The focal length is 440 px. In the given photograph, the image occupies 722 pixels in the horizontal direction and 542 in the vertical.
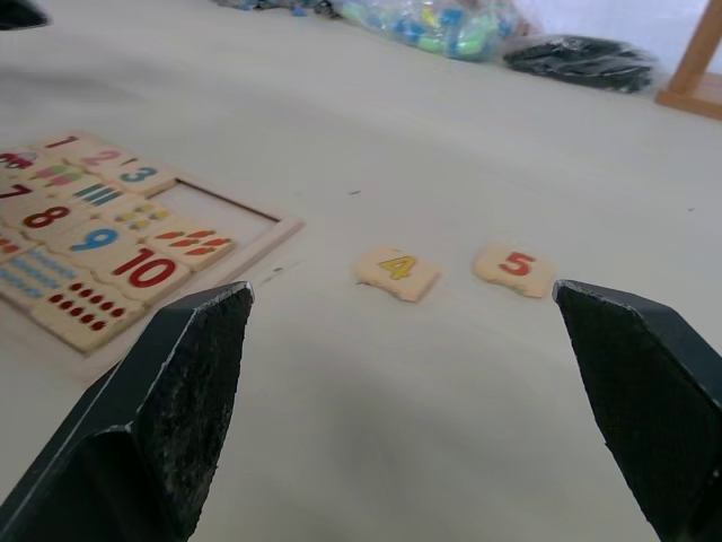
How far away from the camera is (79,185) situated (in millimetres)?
248

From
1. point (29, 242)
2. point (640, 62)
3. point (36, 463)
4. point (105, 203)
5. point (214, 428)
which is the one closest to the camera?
point (36, 463)

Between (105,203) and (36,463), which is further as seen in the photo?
(105,203)

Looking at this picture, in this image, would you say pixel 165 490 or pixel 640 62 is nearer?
pixel 165 490

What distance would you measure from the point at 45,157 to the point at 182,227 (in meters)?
0.126

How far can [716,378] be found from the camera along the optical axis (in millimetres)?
61

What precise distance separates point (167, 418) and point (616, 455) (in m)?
0.077

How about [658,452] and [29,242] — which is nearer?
[658,452]

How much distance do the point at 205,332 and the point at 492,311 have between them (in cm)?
14.8

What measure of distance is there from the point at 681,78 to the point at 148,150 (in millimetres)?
521

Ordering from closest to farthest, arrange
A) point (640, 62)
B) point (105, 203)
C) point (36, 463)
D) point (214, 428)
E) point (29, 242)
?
point (36, 463), point (214, 428), point (29, 242), point (105, 203), point (640, 62)

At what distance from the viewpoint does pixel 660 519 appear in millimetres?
67

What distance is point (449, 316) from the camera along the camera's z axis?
192mm

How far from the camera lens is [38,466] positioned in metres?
0.053

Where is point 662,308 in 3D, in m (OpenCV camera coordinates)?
(0.052, 0.007, 0.075)

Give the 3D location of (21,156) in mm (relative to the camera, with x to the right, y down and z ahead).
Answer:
(-210, -71, 270)

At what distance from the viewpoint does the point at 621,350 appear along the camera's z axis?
0.253 feet

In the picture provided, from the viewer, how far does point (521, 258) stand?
0.227 meters

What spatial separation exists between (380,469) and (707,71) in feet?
2.077

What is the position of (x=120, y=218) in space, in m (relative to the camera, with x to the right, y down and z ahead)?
(-0.124, -0.027, 0.226)

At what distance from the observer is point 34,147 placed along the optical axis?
0.922ft

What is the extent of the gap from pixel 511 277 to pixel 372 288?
0.226ft

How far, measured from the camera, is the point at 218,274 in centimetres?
19.9
